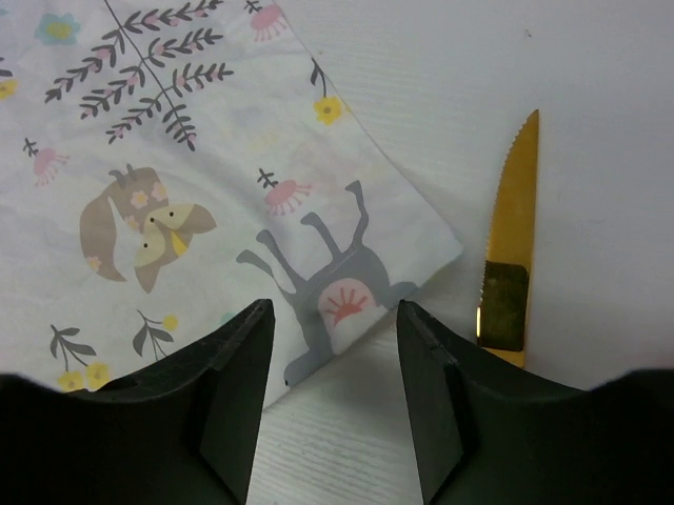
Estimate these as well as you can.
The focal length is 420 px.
For this photo, is the gold knife seen at 511,253 or the spot at pixel 387,38 closer to the camera?
the gold knife seen at 511,253
i need the depth for the spot at pixel 54,294
Round it. Write numbers in words.
twenty-two centimetres
In this picture, how far from the camera is the spot at pixel 350,23? Round it. Write numbers in words.
twenty-one centimetres
Looking at this photo, what's the depth of the spot at pixel 392,220? Round it. Write numbers in words.
nineteen centimetres
Estimate the distance from the camera to the spot at pixel 543,139. Round it. Write numbers in words.
eighteen centimetres
